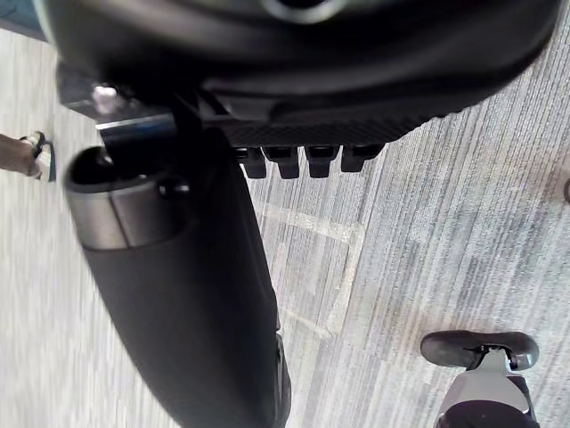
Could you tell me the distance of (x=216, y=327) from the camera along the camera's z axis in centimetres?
5.9

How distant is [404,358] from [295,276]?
1.027 feet

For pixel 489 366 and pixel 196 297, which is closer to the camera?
pixel 196 297

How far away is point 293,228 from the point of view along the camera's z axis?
732 millimetres

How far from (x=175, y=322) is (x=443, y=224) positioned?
583mm

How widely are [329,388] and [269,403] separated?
726mm

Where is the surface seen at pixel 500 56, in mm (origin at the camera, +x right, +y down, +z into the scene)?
(42, -32, 54)

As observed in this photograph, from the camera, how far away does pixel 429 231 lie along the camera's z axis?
54.9 centimetres

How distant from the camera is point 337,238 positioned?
2.170ft

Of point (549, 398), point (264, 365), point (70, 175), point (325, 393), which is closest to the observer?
point (70, 175)

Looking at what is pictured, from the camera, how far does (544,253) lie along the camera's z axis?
17.96 inches

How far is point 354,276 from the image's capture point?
640 millimetres

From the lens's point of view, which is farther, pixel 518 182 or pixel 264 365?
pixel 518 182

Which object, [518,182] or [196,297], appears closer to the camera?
[196,297]

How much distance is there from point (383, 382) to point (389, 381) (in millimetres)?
15

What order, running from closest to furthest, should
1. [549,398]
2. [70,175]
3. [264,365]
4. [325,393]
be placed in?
[70,175] → [264,365] → [549,398] → [325,393]

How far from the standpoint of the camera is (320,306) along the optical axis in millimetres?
695

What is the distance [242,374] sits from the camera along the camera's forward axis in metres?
0.067

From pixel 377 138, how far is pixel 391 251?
564 millimetres

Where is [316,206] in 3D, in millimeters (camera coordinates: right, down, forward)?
(68, -26, 691)

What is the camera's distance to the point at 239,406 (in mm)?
69

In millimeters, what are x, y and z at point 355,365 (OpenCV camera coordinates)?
(158, 356, 648)

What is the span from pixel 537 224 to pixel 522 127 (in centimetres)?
16.9
